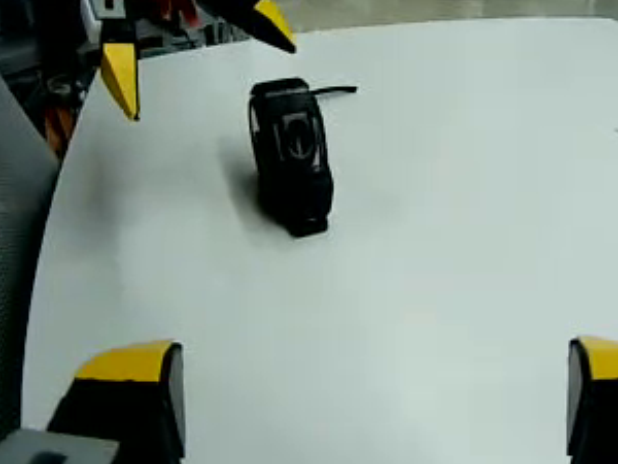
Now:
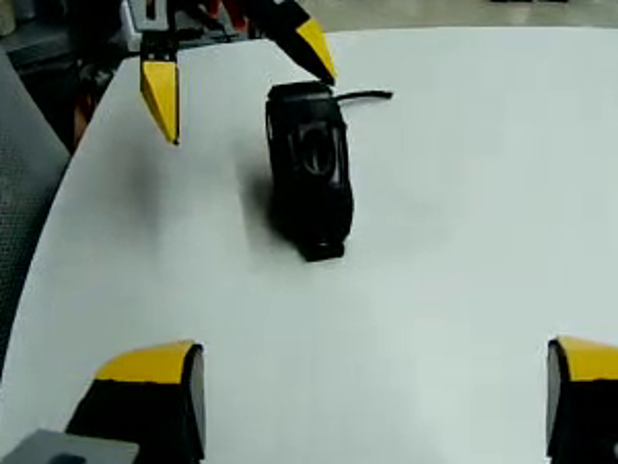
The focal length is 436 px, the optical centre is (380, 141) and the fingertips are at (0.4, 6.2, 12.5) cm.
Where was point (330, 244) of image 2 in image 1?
[317, 219]
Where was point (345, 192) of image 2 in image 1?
[325, 174]
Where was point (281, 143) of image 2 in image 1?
[266, 133]
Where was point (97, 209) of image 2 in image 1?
[91, 212]
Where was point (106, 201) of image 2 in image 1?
[98, 204]
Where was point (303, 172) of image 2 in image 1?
[289, 157]
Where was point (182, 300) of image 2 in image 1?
[177, 292]
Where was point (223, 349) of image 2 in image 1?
[211, 344]
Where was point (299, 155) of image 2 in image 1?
[284, 143]
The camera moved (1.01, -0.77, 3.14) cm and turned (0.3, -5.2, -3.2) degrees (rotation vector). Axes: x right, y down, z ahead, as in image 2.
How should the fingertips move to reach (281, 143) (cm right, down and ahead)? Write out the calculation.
Same point in image 1: (266, 133)
Lens distortion: small
Corrected for the turn = (266, 133) rotated by (-0.3, 5.2, 3.2) degrees = (308, 130)
Parallax in x = 308 - 281 = 27 px
Pixels from centre = 308 - 380 = -72 px
Depth = (focal length × move right - pixels from centre × move ahead) / parallax = (436 × 1.01 - (-72) × 3.14) / 27 = (440.36 - (-226.08)) / 27 = 666.44 / 27 = 24.7 cm
Right of the camera = (x - centre x) × depth / focal length = (281 - 380) × 24.7 / 436 = -5.6 cm
Down from the camera = (y - centre y) × depth / focal length = (143 - 141) × 24.7 / 436 = 0.1 cm
From the fingertips = (right, down, depth) - fingertips = (-5.6, 0.1, 24.7) - (0.4, 6.2, 12.5) = (-6.0, -6.1, 12.2) cm
Between the fingers? no
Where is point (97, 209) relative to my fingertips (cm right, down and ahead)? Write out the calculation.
Same point in image 1: (91, 212)
Lens distortion: large, but it mostly cancels out here
Corrected for the turn = (91, 212) rotated by (-0.3, 5.2, 3.2) degrees = (141, 196)
Parallax in x = 141 - 97 = 44 px
Pixels from centre = 141 - 380 = -239 px
Depth = (focal length × move right - pixels from centre × move ahead) / parallax = (436 × 1.01 - (-239) × 3.14) / 44 = (440.36 - (-750.46)) / 44 = 1190.82 / 44 = 27.1 cm
Right of the camera ≈ -20.9 cm
Down from the camera ≈ 5.0 cm
From the fingertips = (right, down, depth) - fingertips = (-20.9, 5.0, 27.1) - (0.4, 6.2, 12.5) = (-21.3, -1.2, 14.6) cm
Between the fingers? no
